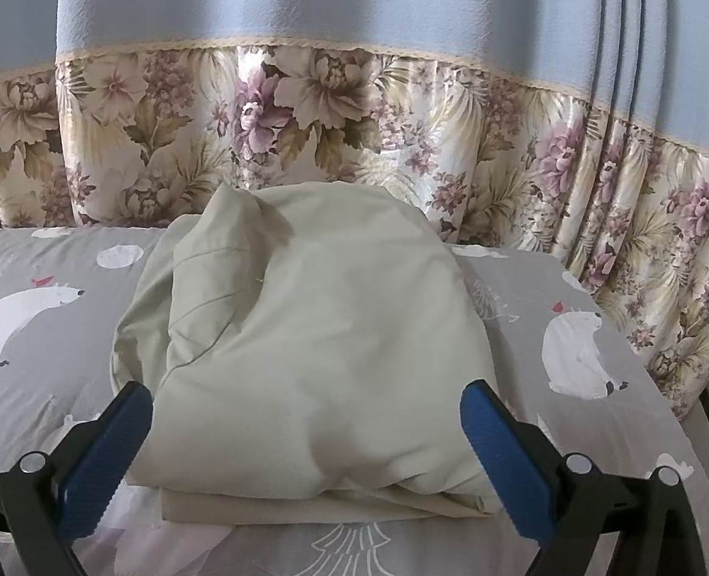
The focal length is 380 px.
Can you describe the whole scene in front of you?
A loosely folded, pale greenish-beige cloth item lies on a grey surface covering printed with white polar bears. Behind it hangs a curtain with a plain light blue upper part and a floral lower part in cream, pink and brown. Two dark gripper fingers with blue pads reach in from the lower left and right.
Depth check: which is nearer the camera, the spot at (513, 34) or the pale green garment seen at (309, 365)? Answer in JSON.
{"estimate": "pale green garment seen at (309, 365)"}
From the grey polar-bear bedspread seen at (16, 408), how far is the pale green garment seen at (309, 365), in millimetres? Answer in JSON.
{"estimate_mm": 236}
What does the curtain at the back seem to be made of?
It seems to be made of fabric.
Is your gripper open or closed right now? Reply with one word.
Open
